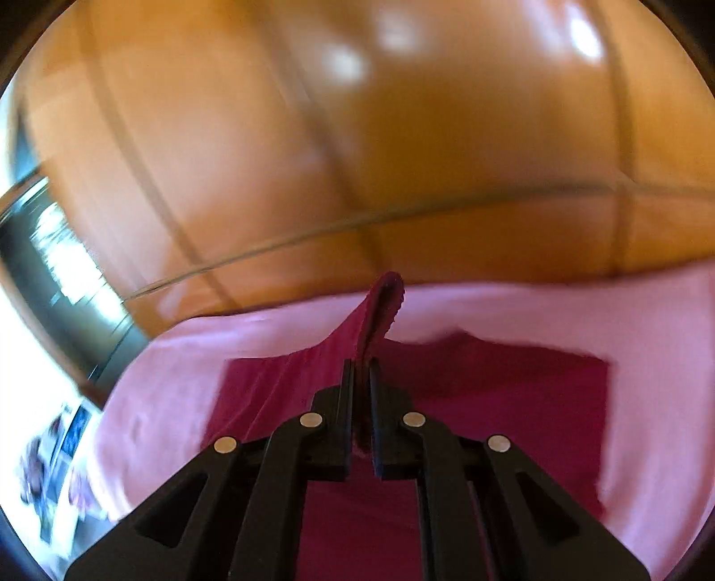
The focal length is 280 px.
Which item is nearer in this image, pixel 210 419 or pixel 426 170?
pixel 426 170

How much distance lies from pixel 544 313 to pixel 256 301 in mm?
509

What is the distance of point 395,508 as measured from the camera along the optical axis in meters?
0.20

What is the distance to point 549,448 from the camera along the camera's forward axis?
0.577ft

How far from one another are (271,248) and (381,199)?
204 mm

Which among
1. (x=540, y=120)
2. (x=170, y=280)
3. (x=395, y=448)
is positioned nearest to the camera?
(x=395, y=448)

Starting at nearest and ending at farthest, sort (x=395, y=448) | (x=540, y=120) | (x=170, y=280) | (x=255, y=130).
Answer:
(x=395, y=448) → (x=540, y=120) → (x=255, y=130) → (x=170, y=280)

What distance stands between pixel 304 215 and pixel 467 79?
0.934ft

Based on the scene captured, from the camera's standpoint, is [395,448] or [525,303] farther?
[525,303]

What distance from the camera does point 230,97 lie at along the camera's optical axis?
27.0cm

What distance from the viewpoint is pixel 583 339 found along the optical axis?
0.23 m

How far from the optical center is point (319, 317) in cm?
44.1

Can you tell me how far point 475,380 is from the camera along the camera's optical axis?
0.849 ft

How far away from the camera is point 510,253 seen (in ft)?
1.08

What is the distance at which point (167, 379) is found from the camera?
50.8 cm

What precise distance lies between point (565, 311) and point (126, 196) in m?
0.81

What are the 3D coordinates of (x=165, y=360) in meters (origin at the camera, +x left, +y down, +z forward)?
(0.481, 0.160, 0.569)

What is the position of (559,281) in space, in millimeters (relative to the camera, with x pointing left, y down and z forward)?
(-305, -25, 326)

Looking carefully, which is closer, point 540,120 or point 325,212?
point 540,120

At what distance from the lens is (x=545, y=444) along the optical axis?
180 millimetres

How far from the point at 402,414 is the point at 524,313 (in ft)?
0.99

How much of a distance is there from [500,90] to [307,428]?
0.34 meters

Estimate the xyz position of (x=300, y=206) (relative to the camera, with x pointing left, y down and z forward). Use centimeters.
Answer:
(7.5, -13.1, 37.3)
